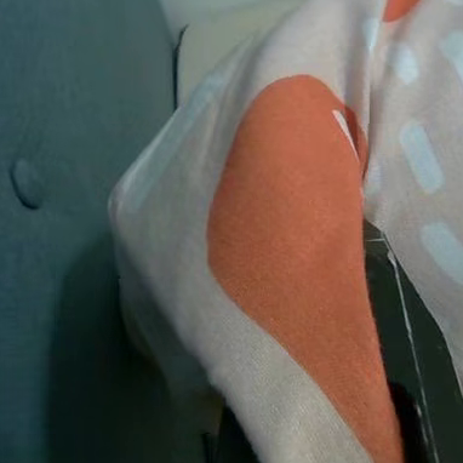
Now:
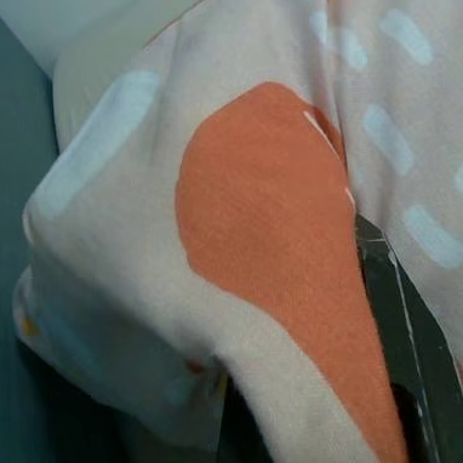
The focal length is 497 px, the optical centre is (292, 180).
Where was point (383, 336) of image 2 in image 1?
on the gripper
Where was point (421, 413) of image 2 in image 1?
on the gripper
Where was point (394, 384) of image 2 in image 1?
on the gripper
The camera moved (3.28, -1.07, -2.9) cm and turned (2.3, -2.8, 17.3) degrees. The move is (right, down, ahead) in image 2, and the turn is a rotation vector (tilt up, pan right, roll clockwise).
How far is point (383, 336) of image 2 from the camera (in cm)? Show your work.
In image 1: it moves with the camera, so can't triangulate
Depth by eye ≈ 7.0 cm
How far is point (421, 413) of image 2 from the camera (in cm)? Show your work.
In image 1: it moves with the camera, so can't triangulate
Depth by eye ≈ 6.2 cm
